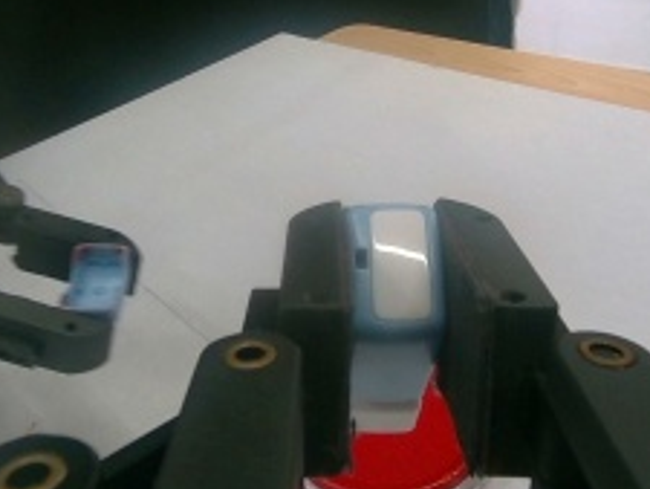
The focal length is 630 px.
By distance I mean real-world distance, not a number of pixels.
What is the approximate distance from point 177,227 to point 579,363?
1.079 ft

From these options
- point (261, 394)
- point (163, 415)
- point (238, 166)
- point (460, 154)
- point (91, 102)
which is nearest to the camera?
point (261, 394)

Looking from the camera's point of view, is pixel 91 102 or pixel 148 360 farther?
pixel 91 102

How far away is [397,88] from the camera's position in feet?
1.582

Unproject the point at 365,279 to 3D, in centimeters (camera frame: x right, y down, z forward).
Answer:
(0.6, 0.5, 9.2)

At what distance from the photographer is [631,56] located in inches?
62.45

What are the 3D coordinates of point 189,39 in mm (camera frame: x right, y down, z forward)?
(-223, -337, 1019)

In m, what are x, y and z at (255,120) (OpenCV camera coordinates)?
(-0.053, -0.095, 0.474)

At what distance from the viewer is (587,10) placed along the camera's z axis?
5.181 feet

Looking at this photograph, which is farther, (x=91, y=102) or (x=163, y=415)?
(x=91, y=102)

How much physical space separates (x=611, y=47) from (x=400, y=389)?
176.0cm

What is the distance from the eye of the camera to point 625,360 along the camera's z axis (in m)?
0.070

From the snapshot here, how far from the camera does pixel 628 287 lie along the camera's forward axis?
0.273 m

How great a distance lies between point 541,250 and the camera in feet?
0.992

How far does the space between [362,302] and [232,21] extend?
3.446ft

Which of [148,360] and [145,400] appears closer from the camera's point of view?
[145,400]

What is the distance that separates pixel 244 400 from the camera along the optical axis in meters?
0.064

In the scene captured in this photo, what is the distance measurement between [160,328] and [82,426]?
5.9 cm

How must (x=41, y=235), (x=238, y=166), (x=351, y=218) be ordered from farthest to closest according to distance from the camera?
(x=238, y=166) → (x=41, y=235) → (x=351, y=218)

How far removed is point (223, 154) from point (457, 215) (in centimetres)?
36.1

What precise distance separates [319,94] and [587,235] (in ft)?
0.847

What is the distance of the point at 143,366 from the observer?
0.288m

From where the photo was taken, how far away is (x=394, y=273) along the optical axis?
92 mm
